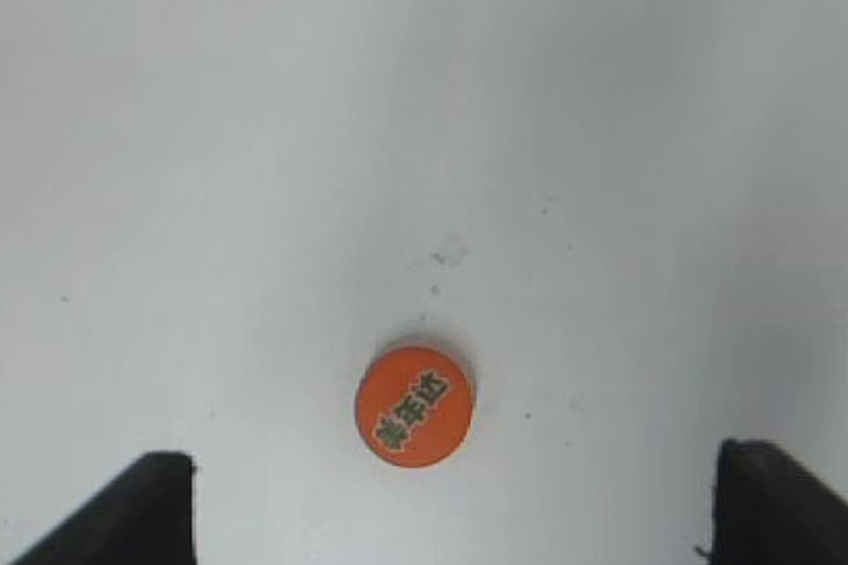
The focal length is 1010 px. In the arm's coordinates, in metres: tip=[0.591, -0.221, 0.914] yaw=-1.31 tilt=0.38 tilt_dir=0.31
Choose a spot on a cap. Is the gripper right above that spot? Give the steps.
Cap: pixel (415, 399)
Going straight down, the gripper lands at: (461, 399)
Error right in the image ≈ -0.011 m
Error up in the image ≈ 0.001 m
Image right, in the arm's axes = (cos(yaw), sin(yaw)) = (cos(-1.31), sin(-1.31)) = (0.258, -0.966)
Image up, in the arm's axes = (-sin(yaw), cos(yaw)) = (0.966, 0.258)
Move = error right * image right + error up * image up = -0.011 * (0.258, -0.966) + 0.001 * (0.966, 0.258) = (-0.002, 0.011) m
Target = tip + move = (0.591, -0.221) + (-0.002, 0.011) = (0.589, -0.210) m
Distance to move = sqrt((-0.002)^2 + 0.011^2) = 0.011 m
Lined up (within 0.02 m)? 0.011 < 0.02, so yes
